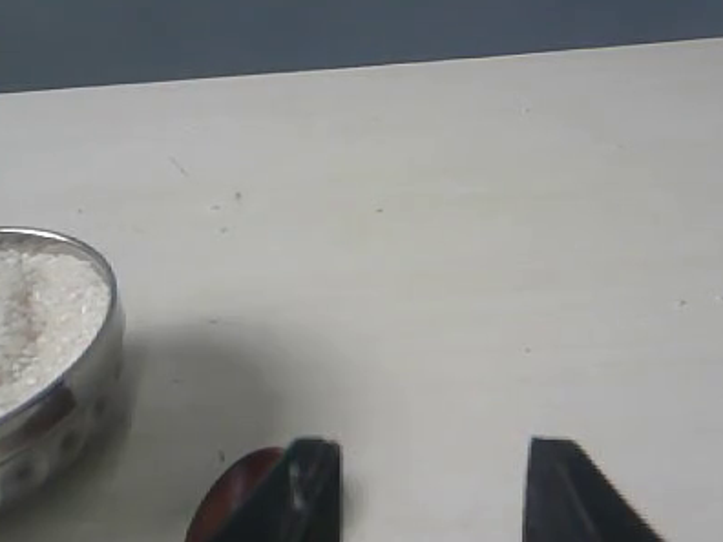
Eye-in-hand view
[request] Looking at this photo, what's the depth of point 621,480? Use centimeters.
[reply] The camera is 33.2 cm from point 621,480.
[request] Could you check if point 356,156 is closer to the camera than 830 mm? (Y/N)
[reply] Y.
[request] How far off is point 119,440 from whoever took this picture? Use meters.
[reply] It's about 0.377 m away.
